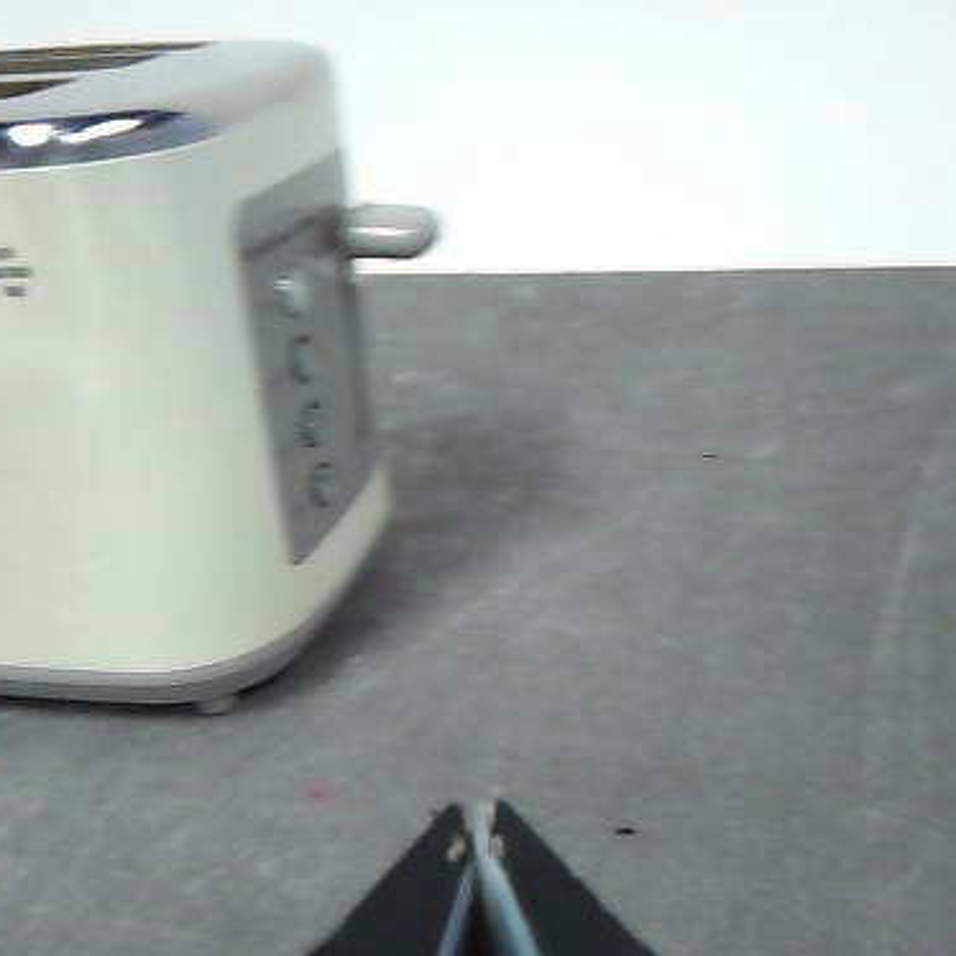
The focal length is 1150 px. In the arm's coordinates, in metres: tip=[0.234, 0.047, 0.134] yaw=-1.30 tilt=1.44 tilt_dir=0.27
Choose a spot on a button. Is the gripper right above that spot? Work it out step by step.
Button: pixel (387, 231)
Where the gripper would land: below the picture
Error right in the picture ~ -0.028 m
Error up in the picture ~ 0.269 m
Picture right, in the arm's axes = (cos(yaw), sin(yaw)) = (cos(-1.30), sin(-1.30)) = (0.267, -0.964)
Picture up, in the arm's axes = (-sin(yaw), cos(yaw)) = (0.964, 0.267)
Move = error right * picture right + error up * picture up = -0.028 * (0.267, -0.964) + 0.269 * (0.964, 0.267) = (0.252, 0.099) m
Goal = tip + move = (0.234, 0.047) + (0.252, 0.099) = (0.486, 0.146) m
Distance to move = sqrt(0.252**2 + 0.099**2) = 0.271 m
Lined up (within 0.02 m)? 0.271 >= 0.02, so no
